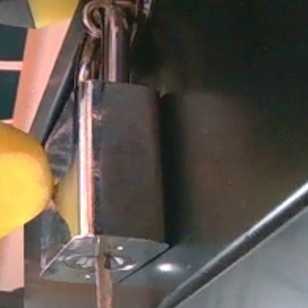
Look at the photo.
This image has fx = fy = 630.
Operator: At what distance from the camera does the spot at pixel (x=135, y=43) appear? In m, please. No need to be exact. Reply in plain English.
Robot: The range from the camera to the spot at pixel (x=135, y=43) is 0.12 meters.
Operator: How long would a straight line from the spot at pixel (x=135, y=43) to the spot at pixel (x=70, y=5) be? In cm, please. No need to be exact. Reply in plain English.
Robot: The spot at pixel (x=135, y=43) and the spot at pixel (x=70, y=5) are 7 centimeters apart.
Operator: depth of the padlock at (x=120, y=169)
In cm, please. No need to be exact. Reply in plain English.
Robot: The range from the camera to the padlock at (x=120, y=169) is 11 centimeters.
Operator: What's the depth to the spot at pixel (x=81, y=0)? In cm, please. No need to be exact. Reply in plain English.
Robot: The estimated depth of the spot at pixel (x=81, y=0) from the camera is 14 centimeters.
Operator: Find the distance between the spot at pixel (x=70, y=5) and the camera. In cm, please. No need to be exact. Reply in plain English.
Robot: The estimated depth of the spot at pixel (x=70, y=5) from the camera is 18 centimeters.
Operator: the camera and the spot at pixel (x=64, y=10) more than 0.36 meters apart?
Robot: No.
